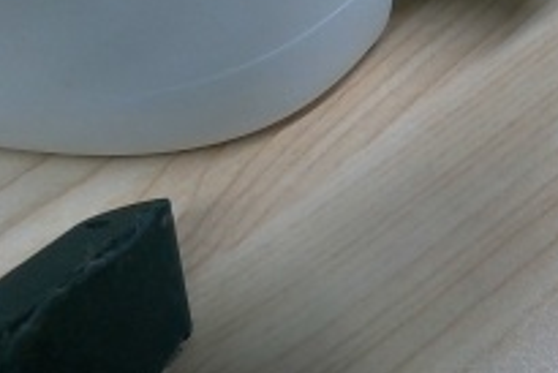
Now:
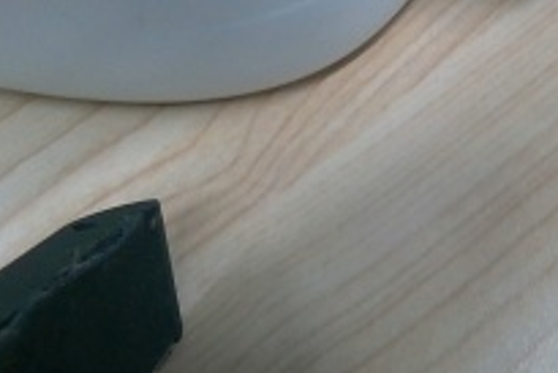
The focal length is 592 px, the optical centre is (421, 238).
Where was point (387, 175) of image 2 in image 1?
[337, 236]
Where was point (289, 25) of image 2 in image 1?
[234, 84]
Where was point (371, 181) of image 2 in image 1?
[320, 242]
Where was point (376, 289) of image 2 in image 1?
[318, 359]
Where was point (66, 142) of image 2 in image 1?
[11, 194]
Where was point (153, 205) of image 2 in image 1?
on the gripper
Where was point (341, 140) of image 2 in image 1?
[292, 197]
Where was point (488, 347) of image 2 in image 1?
out of view
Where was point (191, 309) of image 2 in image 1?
out of view
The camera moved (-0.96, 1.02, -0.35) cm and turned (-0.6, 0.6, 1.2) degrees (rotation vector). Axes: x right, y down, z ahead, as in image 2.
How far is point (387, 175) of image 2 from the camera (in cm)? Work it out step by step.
Match in image 1: (337, 236)
Lens distortion: small
With the camera's turn undone = (337, 236) rotated by (0.6, -0.6, -1.2) degrees = (331, 232)
Parallax in y = 232 − 175 = 57 px
Pixels from centre = 232 − 238 = -6 px
Depth = (focal length × move down − pixels from centre × move ahead) ÷ parallax = (592 × 1.02 − (-6) × (-0.35)) ÷ 57 = (603.84 − 2.1) ÷ 57 = 601.74 ÷ 57 = 10.6 cm
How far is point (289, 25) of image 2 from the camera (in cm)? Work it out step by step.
Match in image 1: (234, 84)
Lens distortion: small
With the camera's turn undone = (234, 84) rotated by (0.6, -0.6, -1.2) degrees = (223, 81)
Parallax in x = 223 − 289 = -66 px
Pixels from centre = 223 − 421 = -198 px
Depth = (focal length × move right − pixels from centre × move ahead) ÷ parallax = (592 × (-0.96) − (-198) × (-0.35)) ÷ (-66) = (-568.32 − 69.3) ÷ (-66) = -637.62 ÷ (-66) = 9.7 cm
